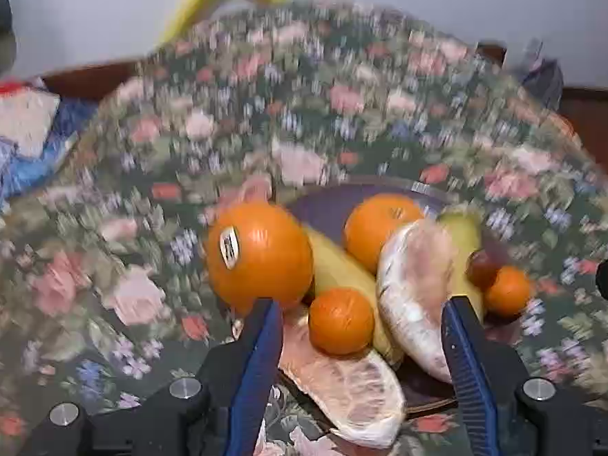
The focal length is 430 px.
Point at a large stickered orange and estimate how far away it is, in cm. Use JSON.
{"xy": [258, 249], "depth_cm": 21.7}
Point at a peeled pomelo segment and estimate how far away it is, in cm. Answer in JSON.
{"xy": [419, 255], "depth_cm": 24.7}
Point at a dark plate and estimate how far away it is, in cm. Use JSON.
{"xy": [323, 208], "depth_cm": 32.9}
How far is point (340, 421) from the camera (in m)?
0.185
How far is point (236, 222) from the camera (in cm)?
22.4
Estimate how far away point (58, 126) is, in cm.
72.0
